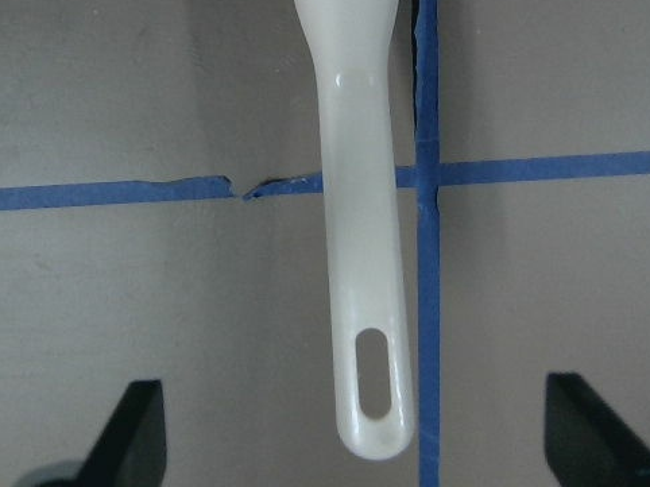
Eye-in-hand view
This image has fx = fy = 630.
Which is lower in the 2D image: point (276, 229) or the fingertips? The fingertips are lower in the 2D image.
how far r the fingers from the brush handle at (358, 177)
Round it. My estimate: 6 centimeters.
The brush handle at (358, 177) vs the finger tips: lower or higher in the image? In the image, the brush handle at (358, 177) appears higher than the finger tips.
